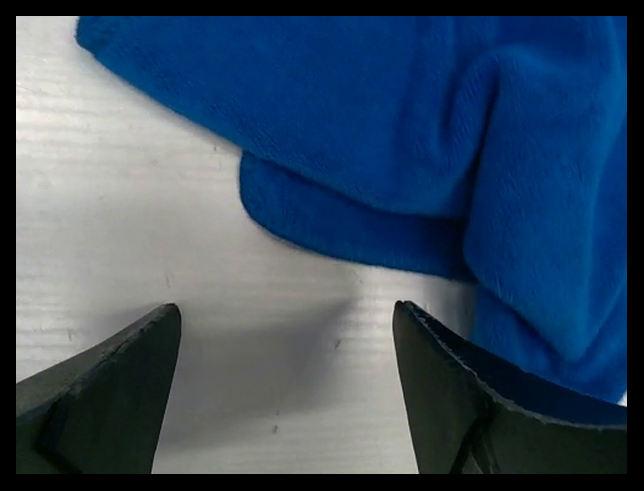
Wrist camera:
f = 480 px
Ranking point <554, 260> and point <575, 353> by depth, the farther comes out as point <575, 353>.
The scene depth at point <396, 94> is 15.0 cm.
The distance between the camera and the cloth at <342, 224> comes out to 16.1 cm.
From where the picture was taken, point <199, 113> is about 13.9 cm away.
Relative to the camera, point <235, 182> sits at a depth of 15.2 cm.
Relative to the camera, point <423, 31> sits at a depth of 14.8 cm.
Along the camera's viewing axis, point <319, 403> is 16.8 cm out.
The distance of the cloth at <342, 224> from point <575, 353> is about 9.4 cm.
